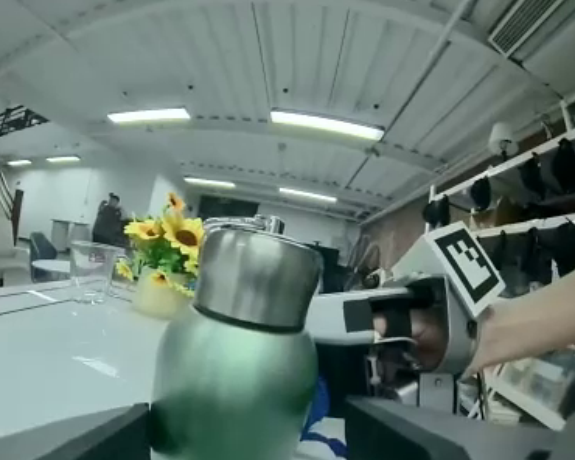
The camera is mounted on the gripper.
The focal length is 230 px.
lens-to-spot at pixel (306, 184) distance: 5.24 m
far object the spot at pixel (421, 294) vs the spot at pixel (266, 205): the spot at pixel (266, 205)
the spot at pixel (198, 246) z distance from camera: 0.34 m
dist the spot at pixel (83, 173) to the spot at pixel (64, 103): 1.95 m
the spot at pixel (64, 103) camera range: 2.64 m
range to the spot at pixel (83, 173): 4.10 m
depth to the spot at pixel (305, 182): 5.24 m
